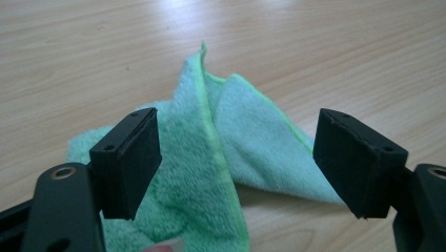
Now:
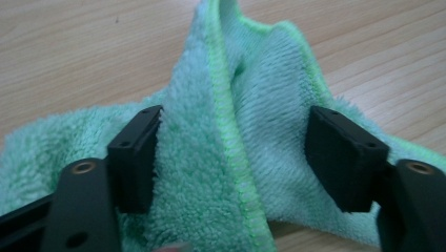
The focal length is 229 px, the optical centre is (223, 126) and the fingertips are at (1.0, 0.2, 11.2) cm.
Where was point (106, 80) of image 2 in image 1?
[122, 108]
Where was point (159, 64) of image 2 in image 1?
[158, 98]
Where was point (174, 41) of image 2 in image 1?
[168, 82]
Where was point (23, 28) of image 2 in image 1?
[59, 74]
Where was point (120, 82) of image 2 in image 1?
[131, 109]
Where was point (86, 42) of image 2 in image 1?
[106, 83]
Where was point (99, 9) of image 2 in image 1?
[114, 60]
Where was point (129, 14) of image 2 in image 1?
[136, 64]
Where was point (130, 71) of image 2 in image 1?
[139, 102]
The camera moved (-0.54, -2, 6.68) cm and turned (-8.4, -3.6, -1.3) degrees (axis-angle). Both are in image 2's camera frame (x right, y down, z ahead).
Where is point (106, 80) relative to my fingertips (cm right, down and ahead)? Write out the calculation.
Match in image 1: (122, 108)
Lens distortion: small
Corrected for the turn = (122, 108) rotated by (8.4, 3.6, 1.3) degrees = (137, 72)
Parallax in x = 137 - 106 = 31 px
Pixels from centre = 137 - 223 = -86 px
Depth = (focal length * move right - pixels from centre * move ahead) / parallax = (229 * (-0.54) - (-86) * 6.68) / 31 = (-123.66 - (-574.48)) / 31 = 450.82 / 31 = 14.5 cm
Right of the camera = (x - centre x) * depth / focal length = (106 - 223) * 14.5 / 229 = -7.4 cm
Down from the camera = (y - centre y) * depth / focal length = (80 - 126) * 14.5 / 229 = -2.9 cm
From the fingertips = (right, down, depth) - fingertips = (-7.4, -2.9, 14.5) - (1.0, 0.2, 11.2) = (-8.4, -3.1, 3.3) cm
If I closed now, would that point be between the fingertips? no
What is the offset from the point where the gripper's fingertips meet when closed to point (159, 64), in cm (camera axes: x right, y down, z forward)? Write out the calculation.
Match in image 1: (158, 98)
Lens distortion: small
Corrected for the turn = (158, 98) rotated by (8.4, 3.6, 1.3) degrees = (173, 62)
Parallax in x = 173 - 159 = 14 px
Pixels from centre = 173 - 223 = -50 px
Depth = (focal length * move right - pixels from centre * move ahead) / parallax = (229 * (-0.54) - (-50) * 6.68) / 14 = (-123.66 - (-334)) / 14 = 210.34 / 14 = 15.0 cm
Right of the camera = (x - centre x) * depth / focal length = (159 - 223) * 15.0 / 229 = -4.2 cm
Down from the camera = (y - centre y) * depth / focal length = (64 - 126) * 15.0 / 229 = -4.1 cm
From the fingertips = (right, down, depth) - fingertips = (-4.2, -4.1, 15.0) - (1.0, 0.2, 11.2) = (-5.2, -4.3, 3.8) cm
If I closed now, would that point be between the fingertips? no
